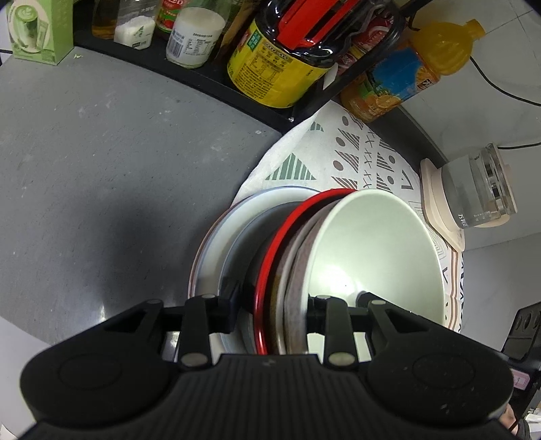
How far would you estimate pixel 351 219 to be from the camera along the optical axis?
0.570 feet

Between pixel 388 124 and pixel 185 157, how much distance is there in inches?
15.19

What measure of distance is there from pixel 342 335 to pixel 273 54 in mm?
226

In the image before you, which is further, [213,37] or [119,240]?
[213,37]

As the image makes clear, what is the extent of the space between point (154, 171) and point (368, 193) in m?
0.18

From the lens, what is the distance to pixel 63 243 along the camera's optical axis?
6.14 inches

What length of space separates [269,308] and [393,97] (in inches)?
14.11

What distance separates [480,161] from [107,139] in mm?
564

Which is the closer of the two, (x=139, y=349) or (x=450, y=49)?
(x=139, y=349)

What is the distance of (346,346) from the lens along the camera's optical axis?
6.7 centimetres

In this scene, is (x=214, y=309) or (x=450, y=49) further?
(x=450, y=49)

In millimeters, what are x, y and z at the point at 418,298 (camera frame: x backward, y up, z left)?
(-175, -59, -123)

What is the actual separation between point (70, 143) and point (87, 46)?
0.454 feet

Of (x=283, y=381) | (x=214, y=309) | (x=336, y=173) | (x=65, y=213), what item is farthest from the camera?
(x=336, y=173)

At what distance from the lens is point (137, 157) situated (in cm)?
20.3

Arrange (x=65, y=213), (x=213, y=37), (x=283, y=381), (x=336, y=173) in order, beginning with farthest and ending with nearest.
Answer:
(x=336, y=173)
(x=213, y=37)
(x=65, y=213)
(x=283, y=381)

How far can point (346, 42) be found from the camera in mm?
185

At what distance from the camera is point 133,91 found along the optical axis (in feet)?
0.69

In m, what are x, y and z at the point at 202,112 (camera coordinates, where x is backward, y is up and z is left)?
(-0.245, 0.122, 0.071)

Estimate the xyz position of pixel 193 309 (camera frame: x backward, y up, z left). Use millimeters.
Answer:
(-90, -32, 29)

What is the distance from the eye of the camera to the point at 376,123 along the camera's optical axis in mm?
398

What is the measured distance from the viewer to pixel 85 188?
174 mm

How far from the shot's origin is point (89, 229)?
6.70 inches
